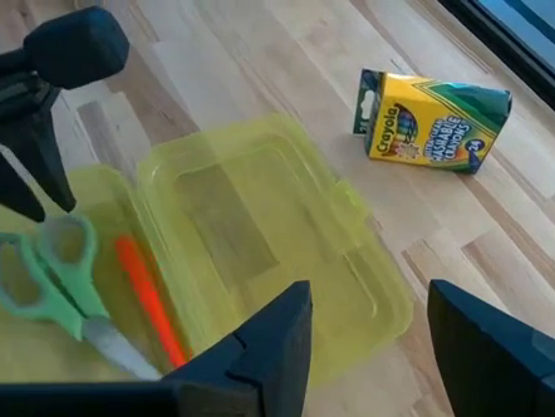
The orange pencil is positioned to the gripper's left.
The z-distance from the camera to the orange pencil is thirty-one centimetres.
